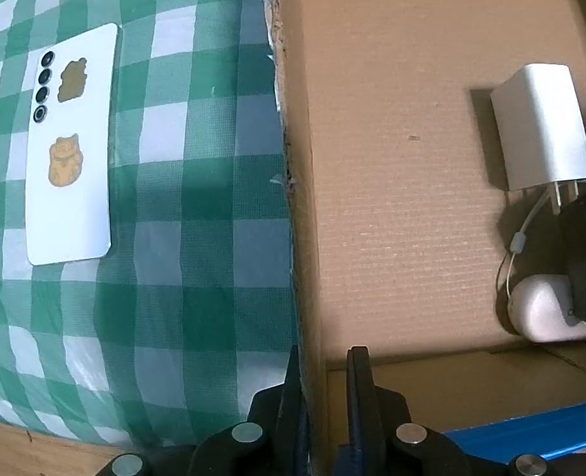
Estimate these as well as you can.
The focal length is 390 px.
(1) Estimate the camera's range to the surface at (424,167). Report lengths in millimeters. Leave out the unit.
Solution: 196
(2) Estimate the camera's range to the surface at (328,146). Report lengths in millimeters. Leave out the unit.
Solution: 200
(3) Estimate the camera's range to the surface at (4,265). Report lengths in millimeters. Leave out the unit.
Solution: 222
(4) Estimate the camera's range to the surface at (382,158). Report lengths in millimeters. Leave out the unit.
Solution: 198
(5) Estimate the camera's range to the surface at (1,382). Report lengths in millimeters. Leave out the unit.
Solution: 227
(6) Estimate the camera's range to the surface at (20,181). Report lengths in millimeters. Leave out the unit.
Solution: 223
